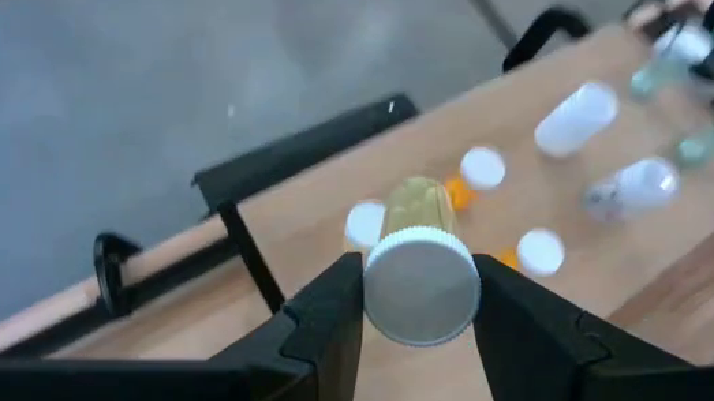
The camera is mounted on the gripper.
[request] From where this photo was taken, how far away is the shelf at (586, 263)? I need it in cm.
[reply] 31.5
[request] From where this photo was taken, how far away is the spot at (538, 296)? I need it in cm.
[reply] 7.9
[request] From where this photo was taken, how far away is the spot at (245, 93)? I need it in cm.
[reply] 143.2
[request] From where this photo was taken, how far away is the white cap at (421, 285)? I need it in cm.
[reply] 9.5
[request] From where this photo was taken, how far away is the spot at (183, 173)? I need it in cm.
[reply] 132.9
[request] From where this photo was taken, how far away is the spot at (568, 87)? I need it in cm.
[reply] 36.7
